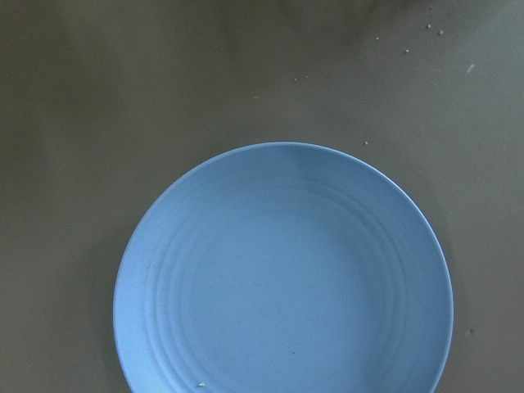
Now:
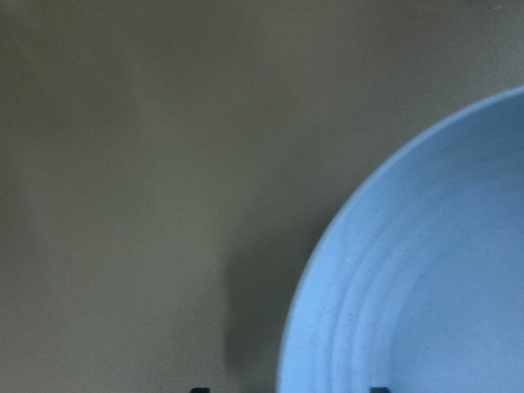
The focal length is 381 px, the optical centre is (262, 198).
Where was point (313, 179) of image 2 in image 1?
[153, 192]
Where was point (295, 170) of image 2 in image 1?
[142, 187]
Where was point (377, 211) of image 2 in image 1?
[178, 210]
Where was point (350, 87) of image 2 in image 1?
[175, 140]
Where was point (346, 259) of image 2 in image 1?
[162, 236]
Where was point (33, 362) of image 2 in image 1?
out of view
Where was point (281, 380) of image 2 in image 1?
[118, 297]
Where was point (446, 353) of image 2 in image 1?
[223, 289]
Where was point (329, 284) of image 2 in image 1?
[152, 250]
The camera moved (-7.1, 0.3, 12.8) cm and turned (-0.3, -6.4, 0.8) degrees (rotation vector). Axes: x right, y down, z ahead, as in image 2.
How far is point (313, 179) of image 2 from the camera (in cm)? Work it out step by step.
Match in image 1: (153, 192)
Lens distortion: small
Corrected for the turn = (153, 192) rotated by (0.3, 6.4, -0.8) degrees = (198, 191)
Parallax in x = 198 - 313 = -115 px
Pixels from centre = 198 - 262 = -64 px
Depth = (focal length × move right - pixels from centre × move ahead) / parallax = (381 × (-7.1) - (-64) × 12.8) / (-115) = (-2705.1 - (-819.2)) / (-115) = -1885.9 / (-115) = 16.4 cm
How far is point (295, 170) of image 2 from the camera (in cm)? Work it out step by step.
Match in image 1: (142, 187)
Lens distortion: small
Corrected for the turn = (142, 187) rotated by (0.3, 6.4, -0.8) degrees = (187, 187)
Parallax in x = 187 - 295 = -108 px
Pixels from centre = 187 - 262 = -75 px
Depth = (focal length × move right - pixels from centre × move ahead) / parallax = (381 × (-7.1) - (-75) × 12.8) / (-108) = (-2705.1 - (-960)) / (-108) = -1745.1 / (-108) = 16.2 cm
